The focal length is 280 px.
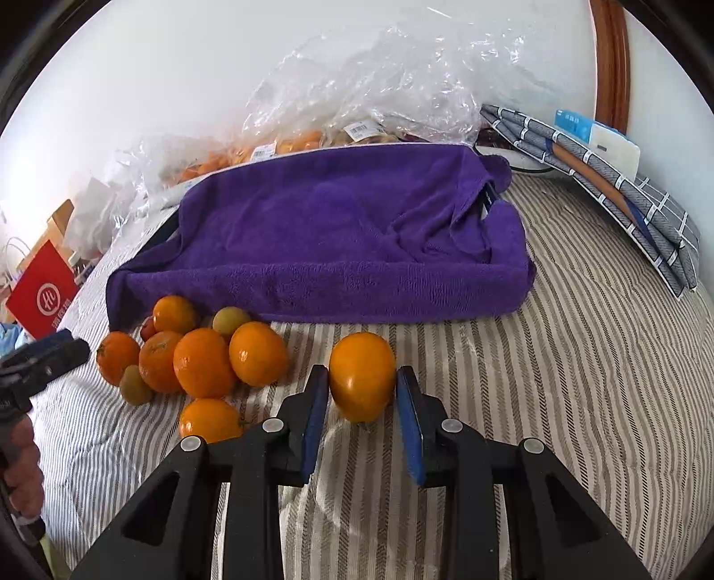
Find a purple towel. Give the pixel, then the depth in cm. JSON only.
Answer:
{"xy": [330, 232], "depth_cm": 21.6}

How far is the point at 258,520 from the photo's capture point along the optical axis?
4.0 centimetres

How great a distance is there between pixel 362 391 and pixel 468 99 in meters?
0.323

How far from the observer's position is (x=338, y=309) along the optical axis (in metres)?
0.154

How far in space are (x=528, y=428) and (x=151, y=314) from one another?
294 millimetres

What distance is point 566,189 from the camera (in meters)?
0.245

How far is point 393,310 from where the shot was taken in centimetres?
14.7

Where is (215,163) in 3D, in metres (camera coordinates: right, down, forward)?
(-0.261, -0.250, 0.393)

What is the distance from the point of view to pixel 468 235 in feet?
0.595

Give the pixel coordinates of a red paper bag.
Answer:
(43, 290)

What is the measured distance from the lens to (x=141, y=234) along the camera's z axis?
1.088 ft

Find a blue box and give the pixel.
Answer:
[594, 147]

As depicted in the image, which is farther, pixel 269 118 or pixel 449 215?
pixel 269 118

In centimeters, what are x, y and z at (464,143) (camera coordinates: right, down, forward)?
(11.3, -17.7, 25.2)

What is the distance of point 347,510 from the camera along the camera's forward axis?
0.094 metres

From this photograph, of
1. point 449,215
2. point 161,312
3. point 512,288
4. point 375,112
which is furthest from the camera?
point 375,112

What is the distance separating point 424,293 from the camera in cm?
13.7

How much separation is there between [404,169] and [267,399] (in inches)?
9.87

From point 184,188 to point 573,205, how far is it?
0.533 m

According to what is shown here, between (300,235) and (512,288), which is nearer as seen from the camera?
(512,288)
